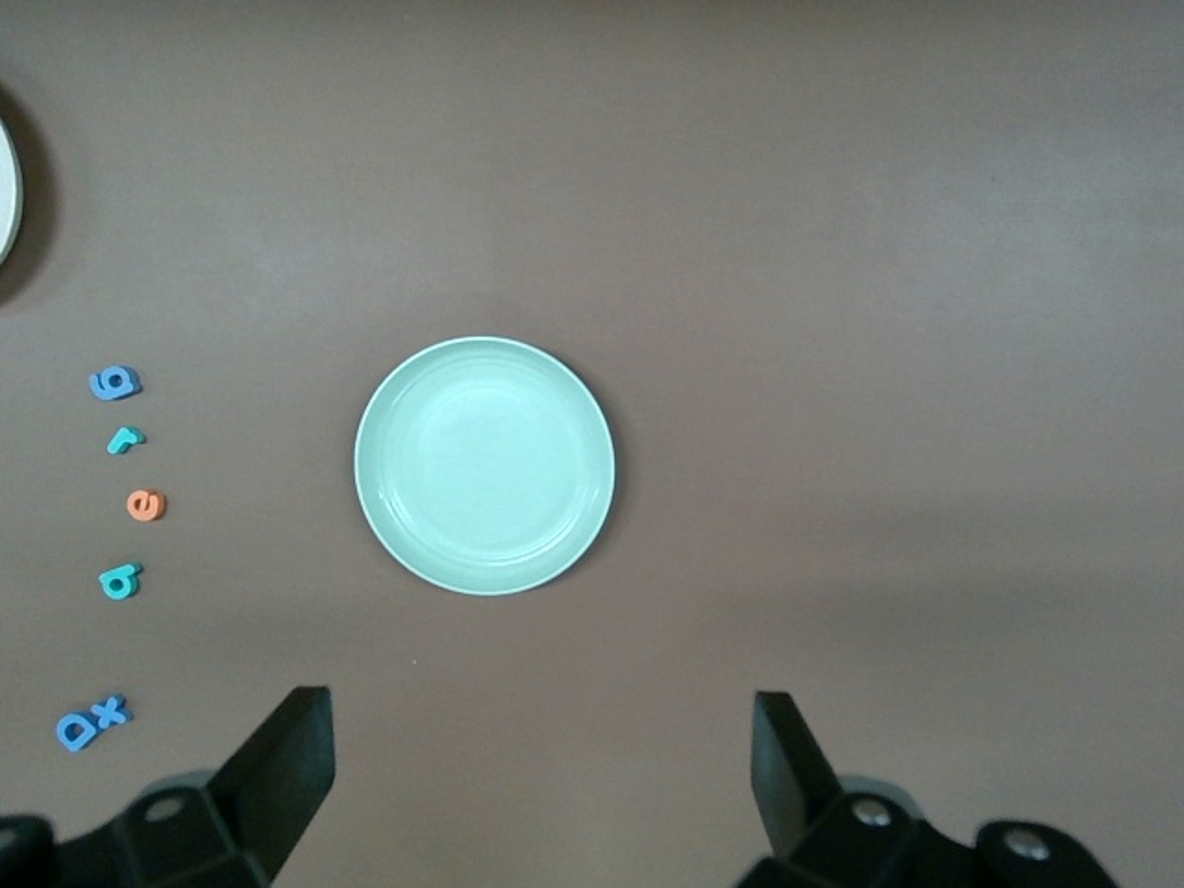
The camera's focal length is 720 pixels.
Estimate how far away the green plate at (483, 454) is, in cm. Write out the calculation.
Actual size ≈ 19.9 cm
Opposite edges: (484, 337), (484, 594)
Size in the image = 594 - 337 = 257 px
Distance from the camera = focal length * actual size / size in the image = 720 * 19.9 / 257 = 55.8 cm
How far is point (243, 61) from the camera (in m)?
0.536
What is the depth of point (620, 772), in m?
0.599
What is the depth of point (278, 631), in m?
0.595
